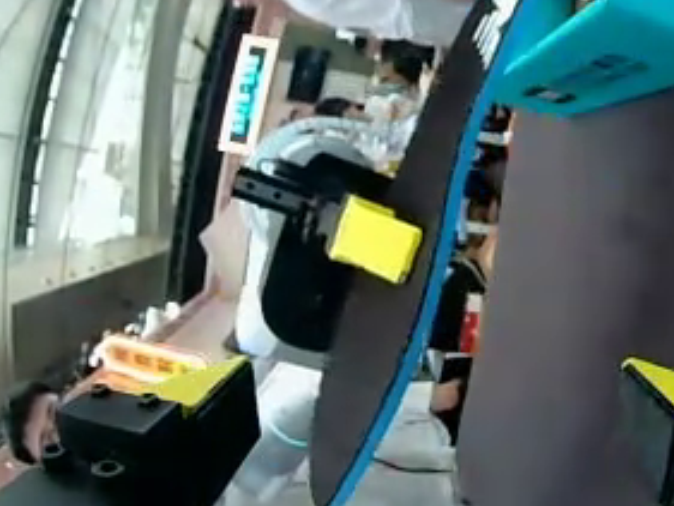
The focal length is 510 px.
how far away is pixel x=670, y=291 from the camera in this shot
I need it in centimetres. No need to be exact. 36 centimetres
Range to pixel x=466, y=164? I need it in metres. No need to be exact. 0.16 metres
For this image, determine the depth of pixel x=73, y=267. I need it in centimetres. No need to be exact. 596 centimetres
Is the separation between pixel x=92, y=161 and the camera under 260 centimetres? Nope
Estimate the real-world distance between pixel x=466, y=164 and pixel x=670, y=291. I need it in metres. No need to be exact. 0.32 metres
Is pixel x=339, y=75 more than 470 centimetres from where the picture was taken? Yep
